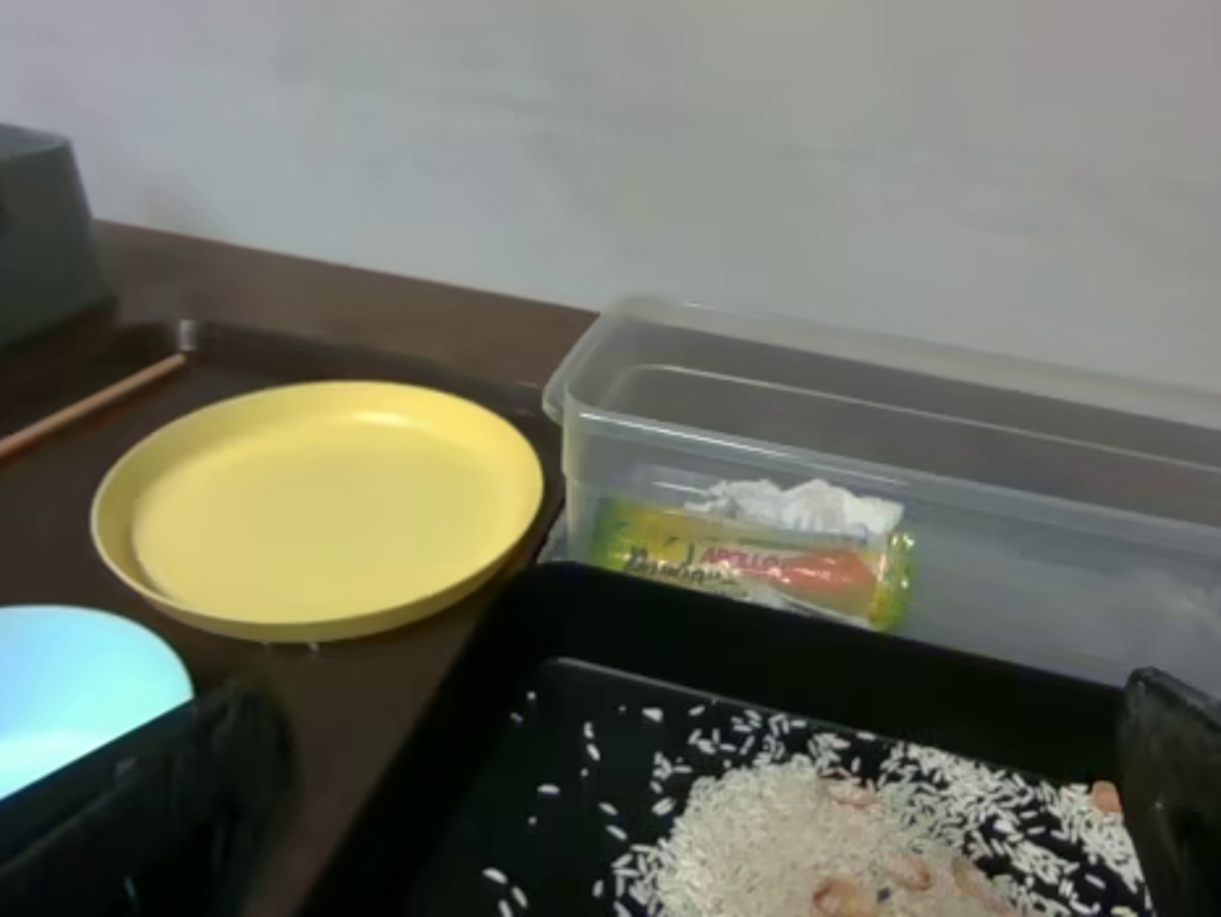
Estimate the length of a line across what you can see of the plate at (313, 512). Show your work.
True span ~ 18.1 cm
Edges: (93, 512), (535, 512)
Span in pixels = 535 - 93 = 442 px
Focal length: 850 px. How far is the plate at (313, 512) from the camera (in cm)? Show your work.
Depth = focal length * true span / span in pixels = 850 * 18.1 / 442 = 34.8 cm
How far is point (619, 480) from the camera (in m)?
0.31
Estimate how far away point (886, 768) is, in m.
0.30
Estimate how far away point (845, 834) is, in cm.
27.2
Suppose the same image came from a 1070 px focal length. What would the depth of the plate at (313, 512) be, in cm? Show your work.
Depth = focal length * true span / span in pixels = 1070 * 18.1 / 442 = 43.8 cm
